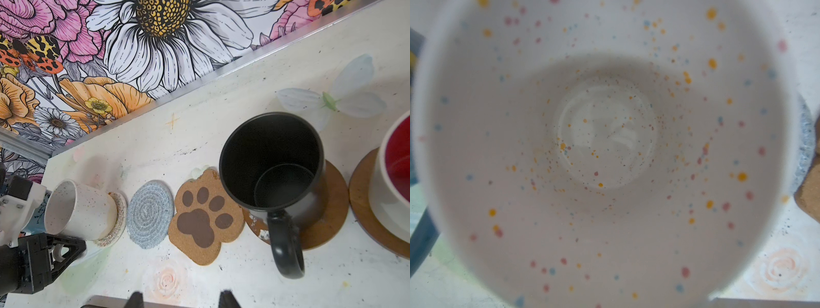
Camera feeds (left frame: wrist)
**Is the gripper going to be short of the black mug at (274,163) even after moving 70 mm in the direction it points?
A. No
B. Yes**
B

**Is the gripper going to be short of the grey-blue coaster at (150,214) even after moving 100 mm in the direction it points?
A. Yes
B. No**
A

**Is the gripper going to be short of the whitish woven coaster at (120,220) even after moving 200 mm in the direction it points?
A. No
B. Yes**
B

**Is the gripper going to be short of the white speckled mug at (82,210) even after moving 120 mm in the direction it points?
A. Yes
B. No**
A

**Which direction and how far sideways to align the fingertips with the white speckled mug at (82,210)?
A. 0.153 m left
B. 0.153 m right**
A

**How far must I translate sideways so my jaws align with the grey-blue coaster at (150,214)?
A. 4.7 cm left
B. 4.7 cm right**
A

